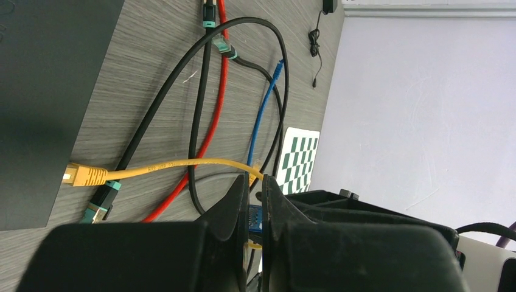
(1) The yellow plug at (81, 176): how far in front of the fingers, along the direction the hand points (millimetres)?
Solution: ~11 millimeters
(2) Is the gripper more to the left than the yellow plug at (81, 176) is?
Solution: Nope
